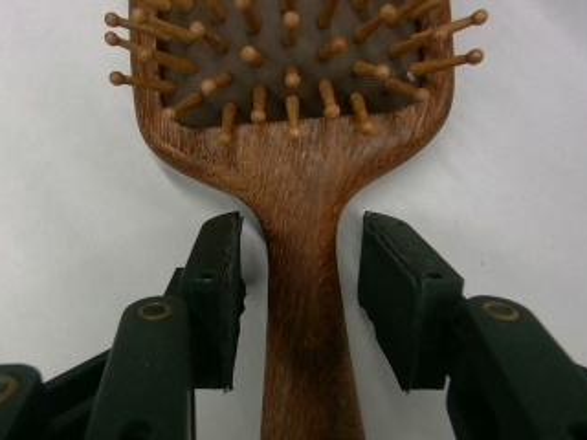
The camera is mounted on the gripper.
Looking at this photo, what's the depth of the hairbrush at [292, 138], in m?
About 0.083 meters from the camera.
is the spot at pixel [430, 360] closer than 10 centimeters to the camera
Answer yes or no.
Yes
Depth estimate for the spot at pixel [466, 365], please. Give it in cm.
6.7 centimeters.
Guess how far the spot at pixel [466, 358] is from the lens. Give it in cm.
Approximately 6.6 centimeters.
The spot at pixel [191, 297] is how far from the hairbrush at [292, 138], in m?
That's roughly 0.038 meters.
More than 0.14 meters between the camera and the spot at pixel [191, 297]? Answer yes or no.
No
